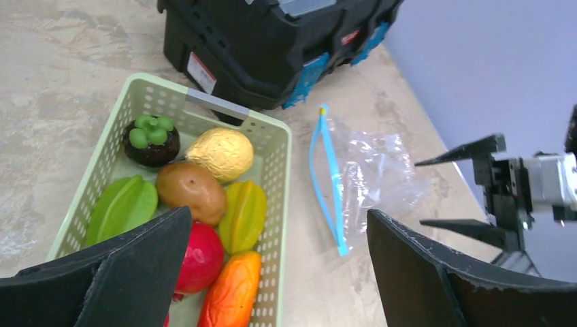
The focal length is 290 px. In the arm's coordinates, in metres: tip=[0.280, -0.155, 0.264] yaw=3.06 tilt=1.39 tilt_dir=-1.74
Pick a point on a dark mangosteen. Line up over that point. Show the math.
Dark mangosteen: at (151, 139)
Where the gripper would land: (199, 274)
Offset right in the image: about -0.078 m
Offset up in the image: about 0.136 m
Image right, in the arm's axes = (cos(yaw), sin(yaw)) = (cos(3.06), sin(3.06)) = (-0.997, 0.082)
Image up, in the arm's axes = (-sin(yaw), cos(yaw)) = (-0.082, -0.997)
Move = offset right * image right + offset up * image up = -0.078 * (-0.997, 0.082) + 0.136 * (-0.082, -0.997) = (0.067, -0.142) m
New position = tip + move = (0.280, -0.155) + (0.067, -0.142) = (0.347, -0.297) m
Distance to move = sqrt(0.067^2 + (-0.142)^2) = 0.157 m
Lined up already (within 0.02 m)? 0.157 >= 0.02, so no
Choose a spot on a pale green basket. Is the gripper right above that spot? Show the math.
Pale green basket: at (153, 95)
Where the gripper would land: (199, 274)
Offset right in the image: about -0.090 m
Offset up in the image: about 0.198 m
Image right, in the arm's axes = (cos(yaw), sin(yaw)) = (cos(3.06), sin(3.06)) = (-0.997, 0.082)
Image up, in the arm's axes = (-sin(yaw), cos(yaw)) = (-0.082, -0.997)
Move = offset right * image right + offset up * image up = -0.090 * (-0.997, 0.082) + 0.198 * (-0.082, -0.997) = (0.073, -0.205) m
New position = tip + move = (0.280, -0.155) + (0.073, -0.205) = (0.353, -0.360) m
Distance to move = sqrt(0.073^2 + (-0.205)^2) = 0.218 m
Lined up (within 0.02 m)? 0.218 >= 0.02, so no
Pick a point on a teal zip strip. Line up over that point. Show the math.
Teal zip strip: at (321, 129)
Where the gripper would land: (199, 274)
Offset right in the image: about 0.169 m
Offset up in the image: about 0.256 m
Image right, in the arm's axes = (cos(yaw), sin(yaw)) = (cos(3.06), sin(3.06)) = (-0.997, 0.082)
Image up, in the arm's axes = (-sin(yaw), cos(yaw)) = (-0.082, -0.997)
Move = offset right * image right + offset up * image up = 0.169 * (-0.997, 0.082) + 0.256 * (-0.082, -0.997) = (-0.189, -0.241) m
New position = tip + move = (0.280, -0.155) + (-0.189, -0.241) = (0.091, -0.396) m
Distance to move = sqrt((-0.189)^2 + (-0.241)^2) = 0.306 m
Lined up already (within 0.02 m)? 0.306 >= 0.02, so no
